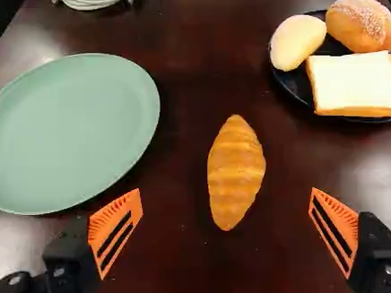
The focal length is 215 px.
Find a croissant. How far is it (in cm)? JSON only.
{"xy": [236, 173], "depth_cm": 22.7}
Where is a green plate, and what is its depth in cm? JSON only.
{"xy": [63, 133], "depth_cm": 29.5}
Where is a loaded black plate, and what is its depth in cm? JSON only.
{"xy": [291, 82], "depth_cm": 33.1}
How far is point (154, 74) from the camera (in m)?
0.35
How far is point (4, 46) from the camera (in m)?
0.39
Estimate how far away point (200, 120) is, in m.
0.31
